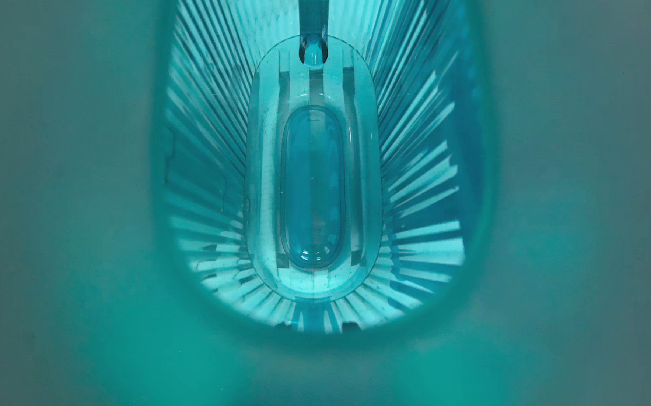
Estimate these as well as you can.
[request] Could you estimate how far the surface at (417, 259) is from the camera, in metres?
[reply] around 0.112 metres
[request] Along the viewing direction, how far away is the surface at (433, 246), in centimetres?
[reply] around 10.5 centimetres
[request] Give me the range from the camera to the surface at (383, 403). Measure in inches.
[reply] around 2.4 inches
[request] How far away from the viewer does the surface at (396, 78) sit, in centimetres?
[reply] around 13.2 centimetres
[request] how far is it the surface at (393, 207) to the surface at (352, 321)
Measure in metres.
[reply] around 0.058 metres
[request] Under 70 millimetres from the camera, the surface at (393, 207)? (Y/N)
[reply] N
